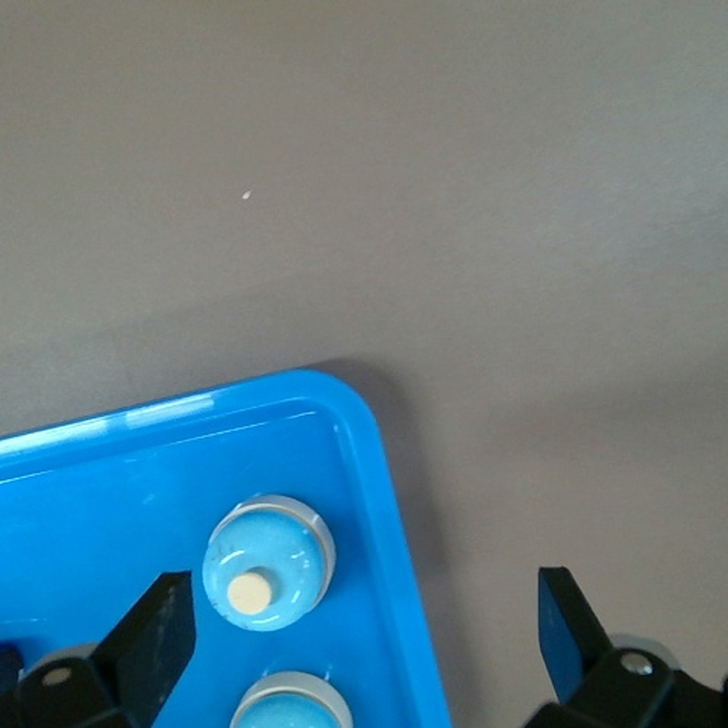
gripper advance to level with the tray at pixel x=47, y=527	0.148 m
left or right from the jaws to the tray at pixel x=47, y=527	left
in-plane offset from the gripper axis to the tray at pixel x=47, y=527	left 0.180 m; down 0.044 m
